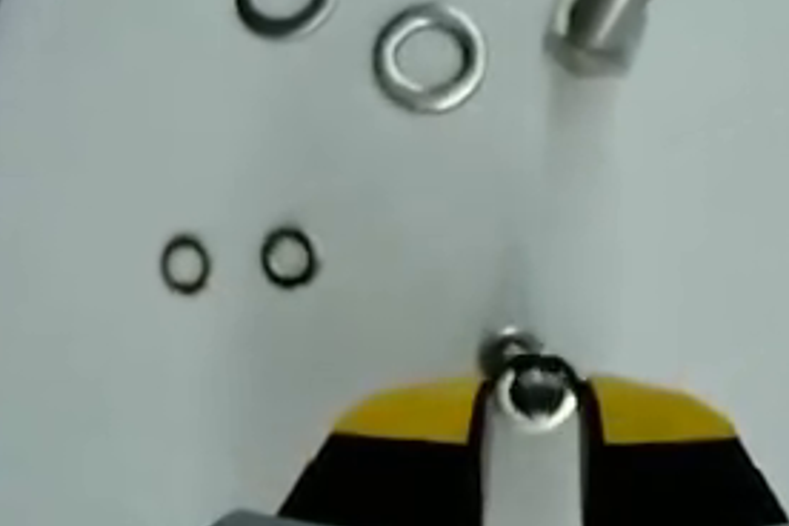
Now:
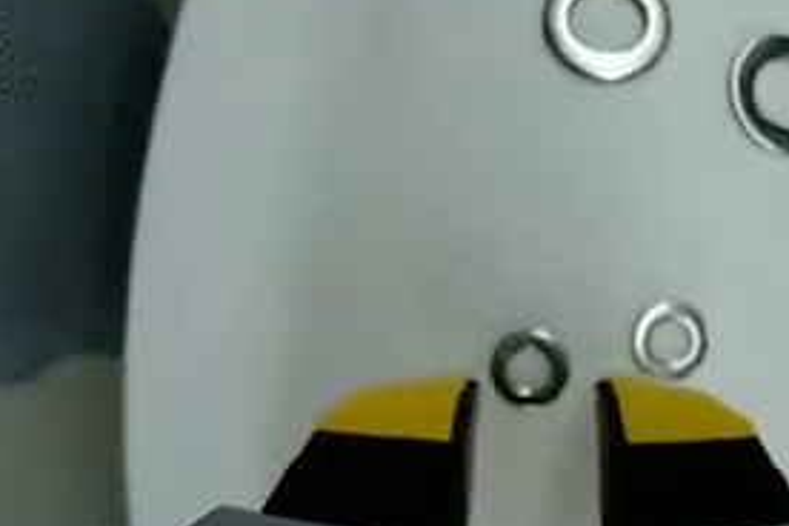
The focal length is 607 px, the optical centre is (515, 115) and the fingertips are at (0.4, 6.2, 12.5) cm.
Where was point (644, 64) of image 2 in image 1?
[312, 26]
